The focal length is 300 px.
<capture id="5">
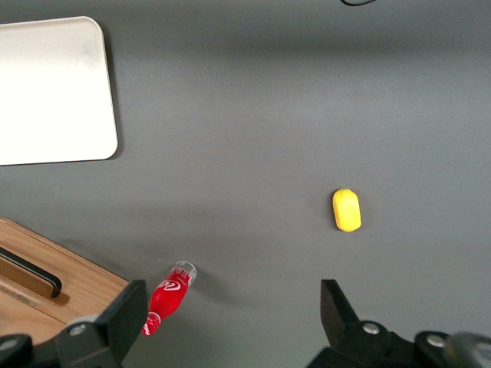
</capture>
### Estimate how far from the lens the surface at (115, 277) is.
Roughly 25.0 inches

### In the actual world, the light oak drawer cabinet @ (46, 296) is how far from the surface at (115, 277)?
Roughly 5.5 inches

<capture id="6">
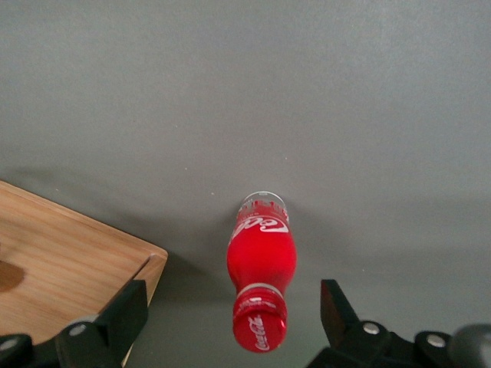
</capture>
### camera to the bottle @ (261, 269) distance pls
Roughly 7.3 inches

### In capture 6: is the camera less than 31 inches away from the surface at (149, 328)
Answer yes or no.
Yes

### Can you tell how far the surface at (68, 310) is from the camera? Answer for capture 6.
Roughly 7.9 inches

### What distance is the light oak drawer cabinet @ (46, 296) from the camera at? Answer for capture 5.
Roughly 20.1 inches

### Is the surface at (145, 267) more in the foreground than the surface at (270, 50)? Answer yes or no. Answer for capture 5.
No

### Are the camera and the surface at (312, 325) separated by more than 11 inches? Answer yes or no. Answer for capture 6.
Yes

